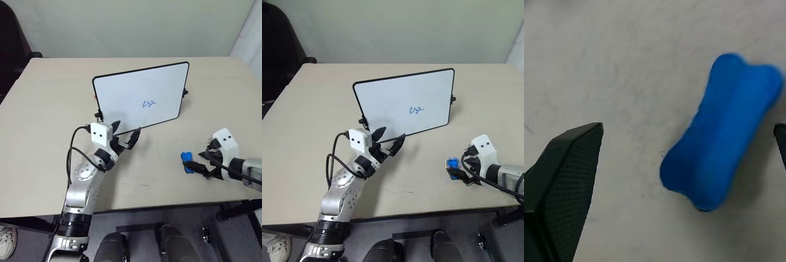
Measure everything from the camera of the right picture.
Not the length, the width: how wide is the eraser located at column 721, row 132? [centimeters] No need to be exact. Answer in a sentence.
The eraser located at column 721, row 132 is approximately 3 cm in width.
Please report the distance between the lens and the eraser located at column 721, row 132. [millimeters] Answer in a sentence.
The eraser located at column 721, row 132 appears at a camera distance of 113 mm.
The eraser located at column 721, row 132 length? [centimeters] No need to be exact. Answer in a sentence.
At its longest, the eraser located at column 721, row 132 measures roughly 7 cm.
